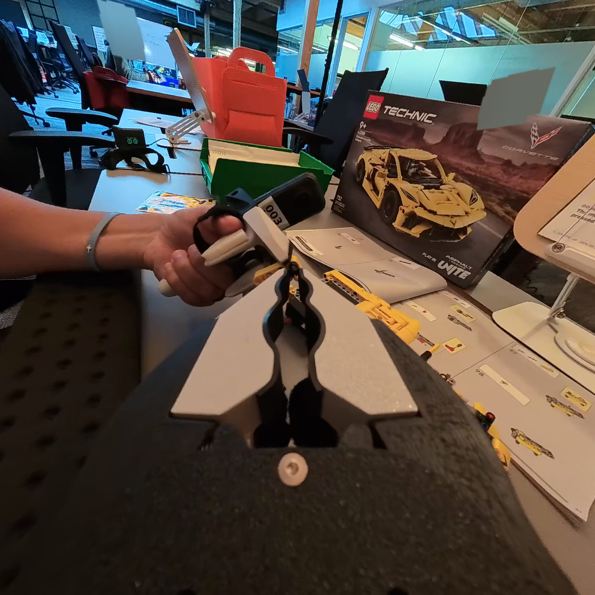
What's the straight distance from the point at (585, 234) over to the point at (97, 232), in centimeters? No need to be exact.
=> roughly 57 cm
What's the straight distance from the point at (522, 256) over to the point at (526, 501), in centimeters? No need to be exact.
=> roughly 236 cm
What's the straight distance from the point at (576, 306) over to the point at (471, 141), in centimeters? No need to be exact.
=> roughly 254 cm
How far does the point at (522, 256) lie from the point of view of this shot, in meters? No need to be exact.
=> Roughly 1.92 m.
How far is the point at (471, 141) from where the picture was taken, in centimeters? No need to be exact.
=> 41 cm, roughly.
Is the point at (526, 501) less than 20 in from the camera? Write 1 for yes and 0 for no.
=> 1
